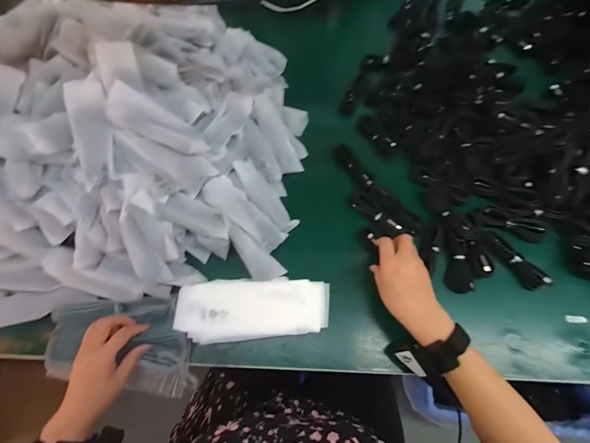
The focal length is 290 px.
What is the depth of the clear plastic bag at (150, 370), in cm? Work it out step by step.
Opposite edges: (46, 347), (191, 347)
Real size ≈ 21.9 cm
Size in the image = 191 - 46 = 145 px
Distance from the camera = focal length · real size / size in the image = 290 · 21.9 / 145 = 43.8 cm
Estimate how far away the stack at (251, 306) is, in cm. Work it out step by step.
Opposite edges: (175, 313), (328, 308)
Real size ≈ 23.9 cm
Size in the image = √((328 - 175)² + (313 - 308)²) = 153 px
Distance from the camera = focal length · real size / size in the image = 290 · 23.9 / 153 = 45.3 cm
